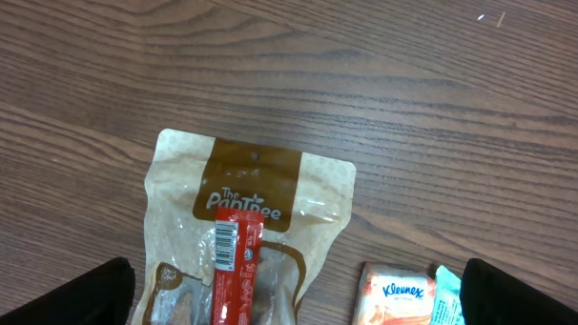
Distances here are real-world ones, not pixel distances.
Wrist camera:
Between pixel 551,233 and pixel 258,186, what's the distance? 24.4 centimetres
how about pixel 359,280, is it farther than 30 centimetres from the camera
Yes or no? no
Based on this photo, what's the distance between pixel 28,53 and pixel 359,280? 31.5 centimetres
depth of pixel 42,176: 24.3 centimetres
